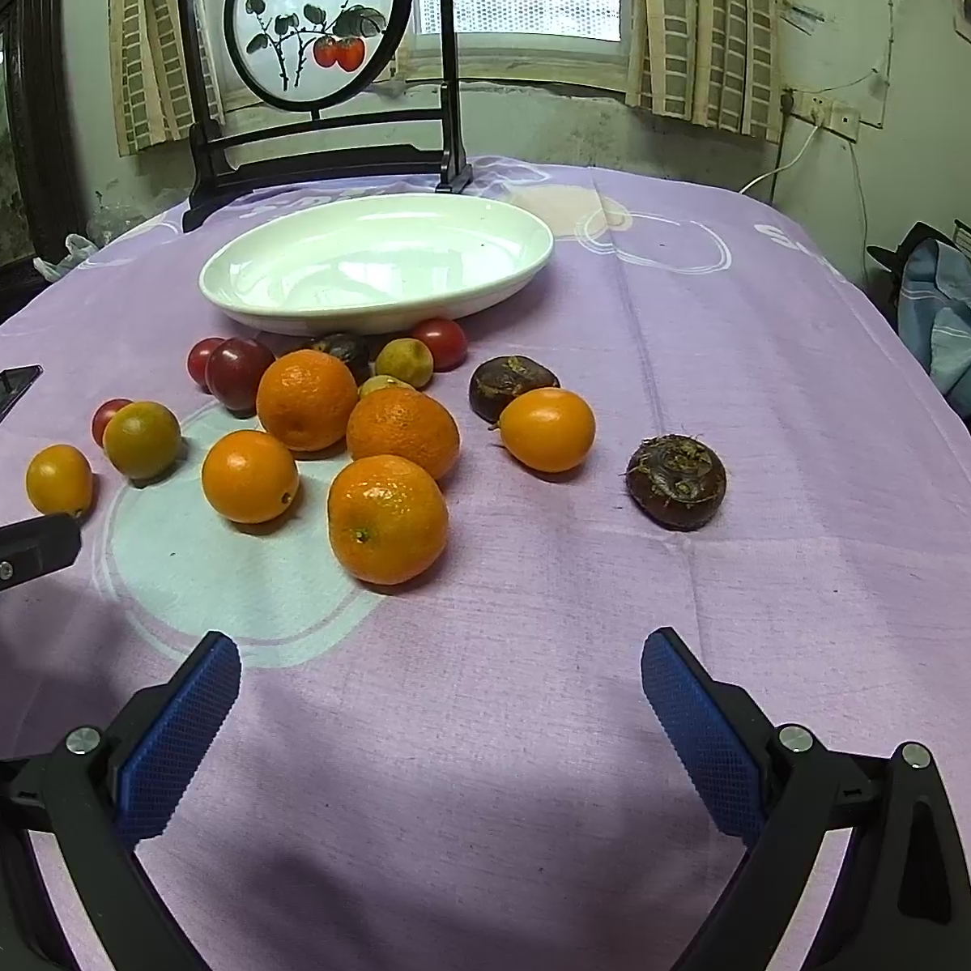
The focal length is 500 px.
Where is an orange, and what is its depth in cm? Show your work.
Pixel: (389, 517)
Opposite edges: (387, 454), (387, 584)
Size in pixels = 584 − 454 = 130 px
Physical size ≈ 4.3 cm
Depth = focal length × physical size / size in pixels = 500 × 4.3 / 130 = 16.5 cm
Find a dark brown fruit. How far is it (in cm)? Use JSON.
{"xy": [676, 480], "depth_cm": 18.0}
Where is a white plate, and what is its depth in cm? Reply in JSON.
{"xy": [389, 261], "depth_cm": 35.5}
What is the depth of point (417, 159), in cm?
49.6
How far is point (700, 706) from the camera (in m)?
0.080
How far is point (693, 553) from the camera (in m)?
0.175
